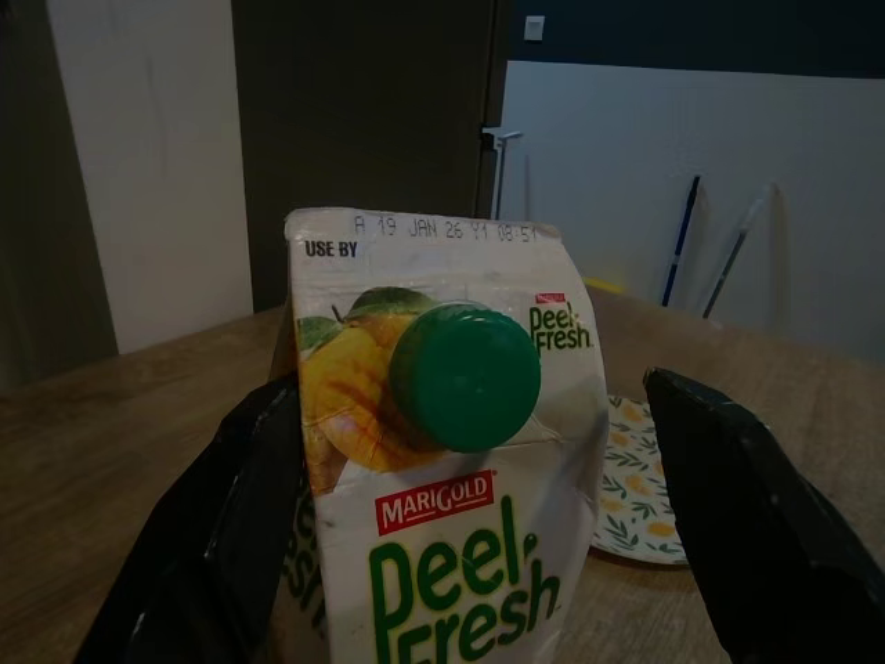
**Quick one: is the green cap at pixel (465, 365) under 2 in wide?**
Yep.

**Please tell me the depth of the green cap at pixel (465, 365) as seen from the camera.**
Along the camera's viewing axis, the green cap at pixel (465, 365) is 95 mm out.

